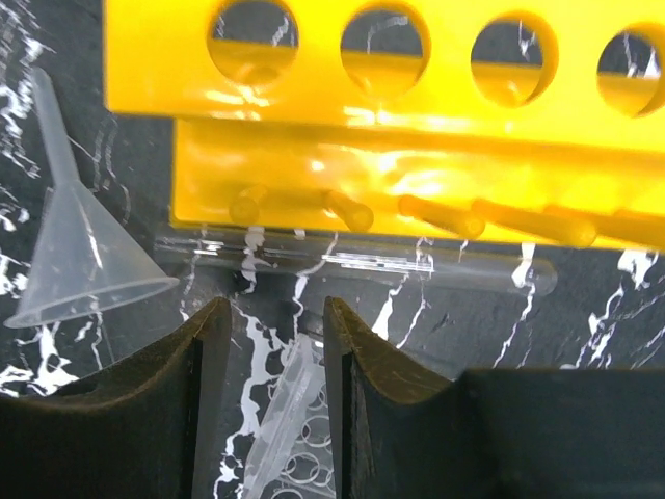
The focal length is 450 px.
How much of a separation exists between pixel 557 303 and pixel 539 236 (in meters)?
0.09

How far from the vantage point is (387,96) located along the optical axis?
0.11 metres

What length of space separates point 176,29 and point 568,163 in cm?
16.8

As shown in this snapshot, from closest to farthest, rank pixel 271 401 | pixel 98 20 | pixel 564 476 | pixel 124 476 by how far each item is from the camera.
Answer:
pixel 564 476 → pixel 124 476 → pixel 98 20 → pixel 271 401

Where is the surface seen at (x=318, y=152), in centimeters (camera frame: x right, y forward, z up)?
(-0.6, 18.6, 4.0)

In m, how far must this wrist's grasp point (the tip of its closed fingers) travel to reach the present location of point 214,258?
0.07

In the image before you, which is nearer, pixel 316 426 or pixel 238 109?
pixel 238 109

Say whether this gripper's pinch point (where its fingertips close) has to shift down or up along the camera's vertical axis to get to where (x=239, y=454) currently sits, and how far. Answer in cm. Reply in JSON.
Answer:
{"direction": "down", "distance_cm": 8.5}

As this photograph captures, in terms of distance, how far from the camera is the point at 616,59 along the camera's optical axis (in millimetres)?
208

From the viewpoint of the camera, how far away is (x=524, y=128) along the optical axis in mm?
116

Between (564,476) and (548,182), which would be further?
(548,182)

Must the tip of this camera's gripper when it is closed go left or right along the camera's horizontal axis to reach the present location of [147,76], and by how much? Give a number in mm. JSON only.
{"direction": "left", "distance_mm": 25}

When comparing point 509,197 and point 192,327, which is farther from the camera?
point 509,197

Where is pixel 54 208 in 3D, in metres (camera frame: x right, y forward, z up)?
(-0.121, 0.187, 0.018)

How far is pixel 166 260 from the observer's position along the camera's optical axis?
0.660 ft

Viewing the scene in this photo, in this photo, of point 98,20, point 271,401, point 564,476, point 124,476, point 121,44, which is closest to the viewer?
point 564,476

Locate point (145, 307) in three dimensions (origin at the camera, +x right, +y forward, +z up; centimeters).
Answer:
(-8.7, 20.4, -2.7)

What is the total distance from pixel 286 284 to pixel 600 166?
146 millimetres

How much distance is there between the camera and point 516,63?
20.3 cm

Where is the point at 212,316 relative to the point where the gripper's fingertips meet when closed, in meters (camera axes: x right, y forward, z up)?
(-0.013, -0.030, 0.001)

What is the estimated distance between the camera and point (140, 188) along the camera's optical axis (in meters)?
0.19

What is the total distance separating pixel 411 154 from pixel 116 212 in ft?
0.43

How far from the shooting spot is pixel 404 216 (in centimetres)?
19.2

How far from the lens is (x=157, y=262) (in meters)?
0.20

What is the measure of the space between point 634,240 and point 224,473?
0.21m

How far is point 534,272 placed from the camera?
222 millimetres
